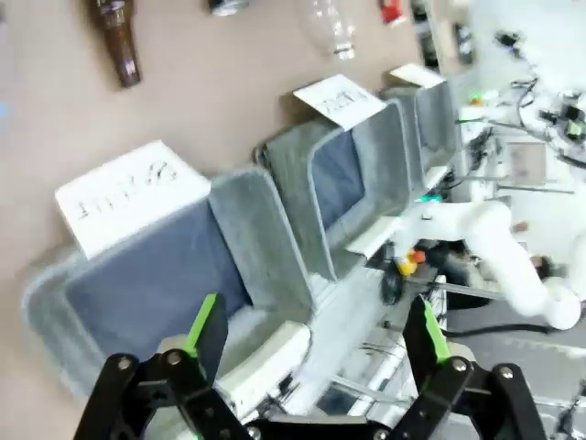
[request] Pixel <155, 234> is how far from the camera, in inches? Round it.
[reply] It's about 14 in away.
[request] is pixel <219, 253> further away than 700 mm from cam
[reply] No.
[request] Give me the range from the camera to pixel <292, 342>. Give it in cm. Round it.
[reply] About 37 cm from the camera.
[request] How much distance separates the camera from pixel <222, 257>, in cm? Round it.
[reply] That's 41 cm.
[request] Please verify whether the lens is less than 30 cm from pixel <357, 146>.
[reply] No.
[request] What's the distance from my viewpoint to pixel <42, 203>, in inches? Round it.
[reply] Estimated at 10 in.
